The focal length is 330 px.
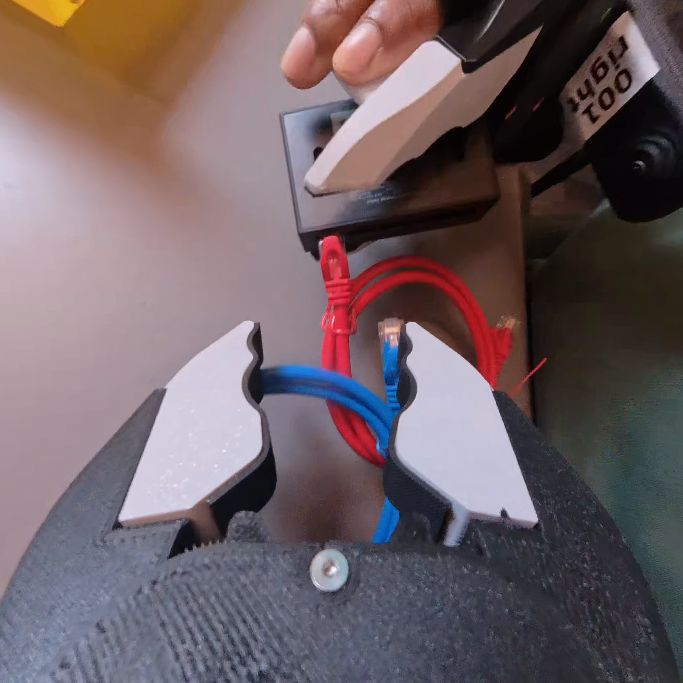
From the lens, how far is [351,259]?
0.698 feet

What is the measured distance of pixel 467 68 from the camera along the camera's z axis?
0.331 feet

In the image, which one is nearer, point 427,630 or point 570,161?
point 427,630

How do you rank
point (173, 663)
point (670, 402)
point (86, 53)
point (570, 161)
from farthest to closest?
point (570, 161), point (670, 402), point (86, 53), point (173, 663)

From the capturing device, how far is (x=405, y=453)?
0.073 meters

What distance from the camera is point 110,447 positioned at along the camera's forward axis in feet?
0.234

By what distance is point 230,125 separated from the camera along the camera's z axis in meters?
0.197

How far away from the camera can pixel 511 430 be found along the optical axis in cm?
8.0

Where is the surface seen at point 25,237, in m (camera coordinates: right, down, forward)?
(-0.145, -0.047, 0.145)

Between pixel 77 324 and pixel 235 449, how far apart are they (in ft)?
0.418

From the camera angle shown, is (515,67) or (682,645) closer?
(515,67)

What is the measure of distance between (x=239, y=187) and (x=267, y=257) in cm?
4.5

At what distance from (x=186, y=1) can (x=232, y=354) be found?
24.2 centimetres

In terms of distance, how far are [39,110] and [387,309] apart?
21.0cm

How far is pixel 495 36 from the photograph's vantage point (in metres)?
0.099

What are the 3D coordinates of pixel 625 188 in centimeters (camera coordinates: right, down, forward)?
(13.3, -7.2, 16.0)

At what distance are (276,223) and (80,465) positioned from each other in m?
0.157

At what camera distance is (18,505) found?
12.6cm

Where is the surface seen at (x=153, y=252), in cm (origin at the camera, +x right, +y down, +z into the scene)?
(-9.8, -4.6, 16.6)

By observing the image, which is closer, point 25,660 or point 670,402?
point 25,660

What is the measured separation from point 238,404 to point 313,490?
11.1 cm

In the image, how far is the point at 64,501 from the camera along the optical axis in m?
0.060

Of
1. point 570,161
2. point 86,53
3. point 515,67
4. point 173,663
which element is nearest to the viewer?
point 173,663
